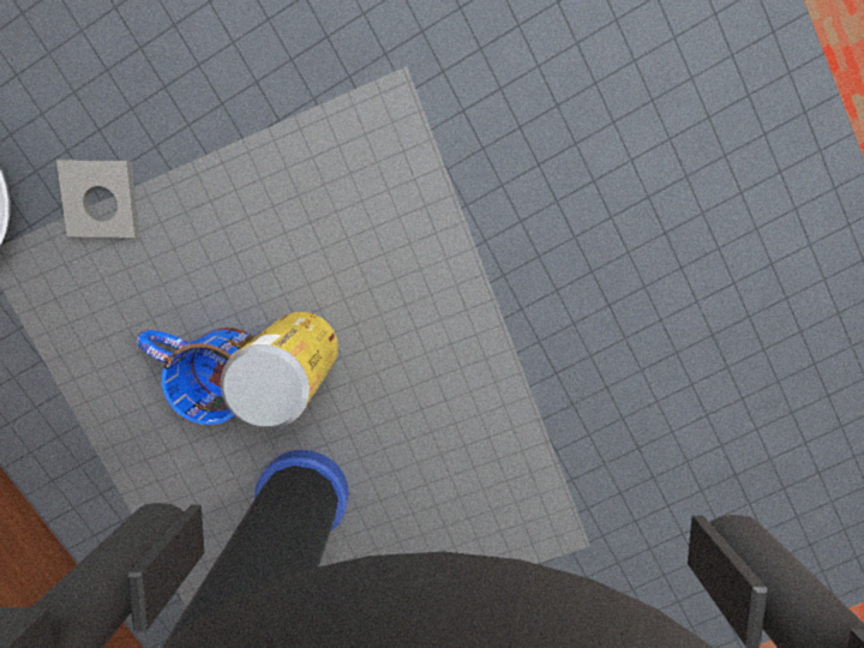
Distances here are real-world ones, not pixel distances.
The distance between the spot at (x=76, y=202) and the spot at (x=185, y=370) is 17.5 centimeters.
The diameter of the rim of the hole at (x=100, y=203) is 3.1 centimeters.
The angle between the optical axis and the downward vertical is 14 deg.
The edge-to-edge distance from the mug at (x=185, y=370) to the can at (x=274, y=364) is 0.5 centimeters.
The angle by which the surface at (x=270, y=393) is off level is 0 deg.
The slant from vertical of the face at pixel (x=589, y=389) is 90 deg.
